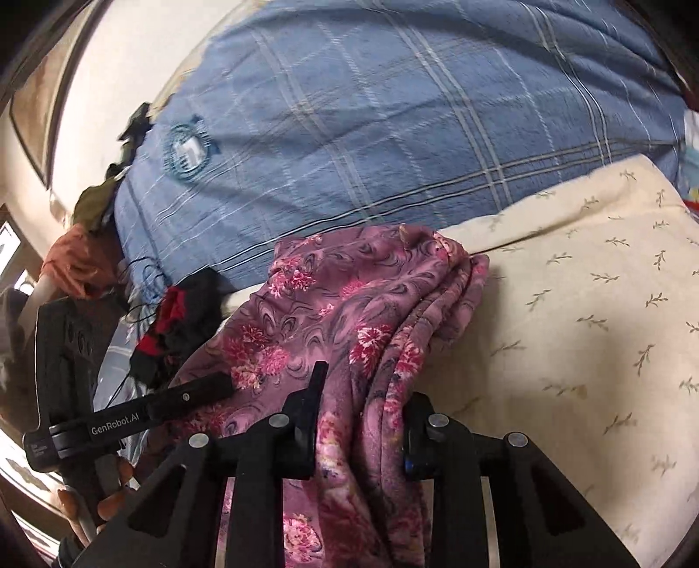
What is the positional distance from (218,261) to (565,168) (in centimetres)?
53.7

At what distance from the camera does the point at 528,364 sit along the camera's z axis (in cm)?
14.5

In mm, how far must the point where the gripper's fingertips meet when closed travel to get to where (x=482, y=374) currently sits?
92

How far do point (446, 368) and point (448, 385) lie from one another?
1.3cm

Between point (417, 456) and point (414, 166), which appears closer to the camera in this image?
point (417, 456)

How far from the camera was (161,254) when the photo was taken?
492 millimetres

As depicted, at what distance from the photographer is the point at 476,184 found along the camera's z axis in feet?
0.822

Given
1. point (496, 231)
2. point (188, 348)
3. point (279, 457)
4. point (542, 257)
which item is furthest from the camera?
point (188, 348)

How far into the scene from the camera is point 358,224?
32.3 cm

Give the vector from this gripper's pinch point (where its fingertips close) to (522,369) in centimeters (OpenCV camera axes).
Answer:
(10.9, 1.1, 1.6)

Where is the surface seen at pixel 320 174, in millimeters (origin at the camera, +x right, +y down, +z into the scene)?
(-41, -150, 301)

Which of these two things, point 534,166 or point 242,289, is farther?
point 242,289

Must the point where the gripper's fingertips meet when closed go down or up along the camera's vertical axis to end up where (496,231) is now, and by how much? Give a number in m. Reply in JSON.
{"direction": "up", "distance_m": 0.103}

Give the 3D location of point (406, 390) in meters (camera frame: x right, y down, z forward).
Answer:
(0.019, 0.034, 0.092)

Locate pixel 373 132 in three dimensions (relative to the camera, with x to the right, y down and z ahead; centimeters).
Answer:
(2.1, -18.0, 25.3)

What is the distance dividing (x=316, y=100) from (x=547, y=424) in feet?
1.200

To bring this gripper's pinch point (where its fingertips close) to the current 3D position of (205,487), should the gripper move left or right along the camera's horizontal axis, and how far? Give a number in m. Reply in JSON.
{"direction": "left", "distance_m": 0.041}

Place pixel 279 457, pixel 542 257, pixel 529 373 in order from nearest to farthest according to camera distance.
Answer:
1. pixel 279 457
2. pixel 529 373
3. pixel 542 257

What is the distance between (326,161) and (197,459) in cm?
31.3

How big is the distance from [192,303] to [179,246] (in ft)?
0.415

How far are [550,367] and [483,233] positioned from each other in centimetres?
15.8

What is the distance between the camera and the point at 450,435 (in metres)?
0.069

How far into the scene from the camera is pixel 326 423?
0.083 meters

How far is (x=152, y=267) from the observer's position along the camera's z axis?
1.726 feet

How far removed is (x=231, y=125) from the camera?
29.6 centimetres

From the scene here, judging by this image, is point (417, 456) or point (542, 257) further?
point (542, 257)

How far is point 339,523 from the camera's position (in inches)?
2.44
